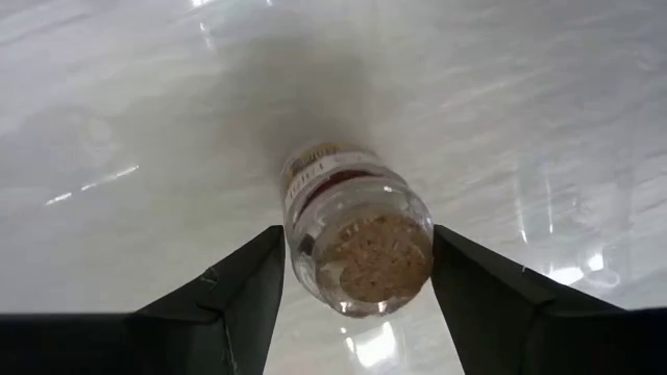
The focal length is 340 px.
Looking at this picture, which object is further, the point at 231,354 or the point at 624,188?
the point at 624,188

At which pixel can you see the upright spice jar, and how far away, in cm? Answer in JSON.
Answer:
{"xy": [357, 242], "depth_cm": 8.2}

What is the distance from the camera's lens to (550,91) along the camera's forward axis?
143 mm

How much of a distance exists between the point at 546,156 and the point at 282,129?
0.12m

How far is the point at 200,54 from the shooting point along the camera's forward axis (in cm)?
11.3

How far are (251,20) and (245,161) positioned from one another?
4.9cm

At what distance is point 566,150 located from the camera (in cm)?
15.5

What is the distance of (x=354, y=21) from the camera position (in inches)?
4.66

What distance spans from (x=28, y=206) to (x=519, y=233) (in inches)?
8.14

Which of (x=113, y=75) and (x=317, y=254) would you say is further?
(x=113, y=75)

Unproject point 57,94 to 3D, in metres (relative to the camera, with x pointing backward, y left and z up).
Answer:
(-0.109, 0.089, 0.030)

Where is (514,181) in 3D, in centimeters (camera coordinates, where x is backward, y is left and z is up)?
(-15.5, -8.4, 0.2)

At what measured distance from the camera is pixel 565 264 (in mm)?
181

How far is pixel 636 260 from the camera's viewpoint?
0.19 m

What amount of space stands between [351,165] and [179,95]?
0.214ft

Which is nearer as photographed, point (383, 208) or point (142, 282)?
point (383, 208)

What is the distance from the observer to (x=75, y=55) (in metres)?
0.11

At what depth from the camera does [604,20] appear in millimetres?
136
